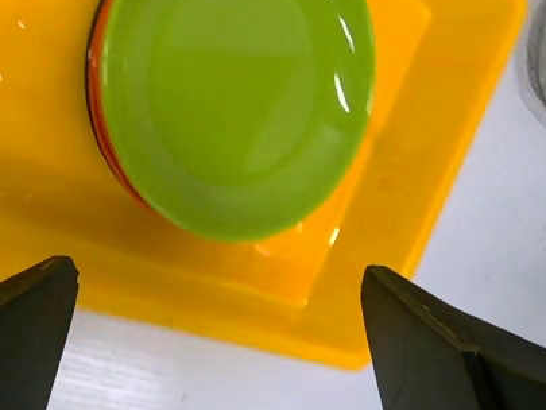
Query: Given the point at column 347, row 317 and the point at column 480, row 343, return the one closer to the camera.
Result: the point at column 480, row 343
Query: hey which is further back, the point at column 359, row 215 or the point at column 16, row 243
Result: the point at column 359, row 215
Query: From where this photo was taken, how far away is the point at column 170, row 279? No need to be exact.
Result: 11 inches
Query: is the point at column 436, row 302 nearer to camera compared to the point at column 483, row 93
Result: yes
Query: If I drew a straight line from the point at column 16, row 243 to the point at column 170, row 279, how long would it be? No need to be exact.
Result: 3 inches
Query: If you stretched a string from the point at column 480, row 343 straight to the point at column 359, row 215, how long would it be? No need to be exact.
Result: 10 inches
